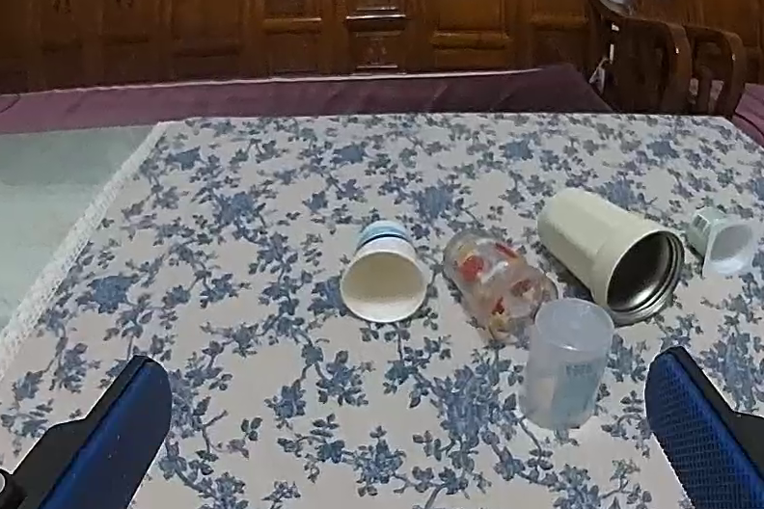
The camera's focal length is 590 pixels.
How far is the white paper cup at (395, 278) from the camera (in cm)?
49.9
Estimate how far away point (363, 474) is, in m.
0.362
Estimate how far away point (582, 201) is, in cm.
54.4
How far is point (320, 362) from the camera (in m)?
0.460
